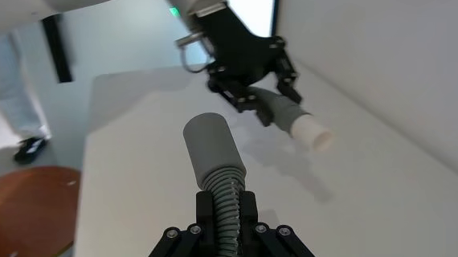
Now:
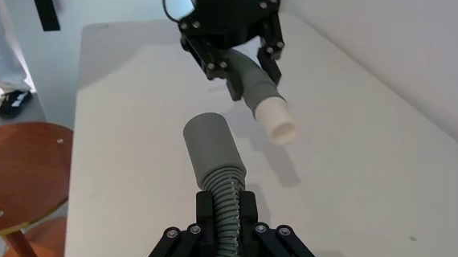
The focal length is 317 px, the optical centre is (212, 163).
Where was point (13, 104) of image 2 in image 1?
[28, 151]
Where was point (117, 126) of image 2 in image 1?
[123, 165]
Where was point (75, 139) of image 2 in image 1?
[83, 178]
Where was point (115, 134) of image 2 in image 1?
[120, 173]
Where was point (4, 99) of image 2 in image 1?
[21, 146]
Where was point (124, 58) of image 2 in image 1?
[130, 103]
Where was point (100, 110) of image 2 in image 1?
[108, 151]
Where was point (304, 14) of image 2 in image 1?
[299, 55]
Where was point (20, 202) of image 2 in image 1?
[32, 243]
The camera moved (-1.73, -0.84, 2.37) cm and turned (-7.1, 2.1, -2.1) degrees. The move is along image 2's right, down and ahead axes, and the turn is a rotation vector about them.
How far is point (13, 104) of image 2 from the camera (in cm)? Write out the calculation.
In image 1: (28, 151)
Lens distortion: small
Without the rotation = (28, 151) rotated by (7.1, -2.1, 2.1) degrees = (11, 103)
Parallax in x = 11 - 13 = -2 px, too small to triangulate
Estimated depth: about 177.5 cm
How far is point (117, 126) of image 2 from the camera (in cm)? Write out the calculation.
In image 1: (123, 165)
Lens distortion: small
Without the rotation = (123, 165) rotated by (7.1, -2.1, 2.1) degrees = (110, 122)
Parallax in x = 110 - 117 = -7 px, too small to triangulate
Estimated depth: about 44.1 cm
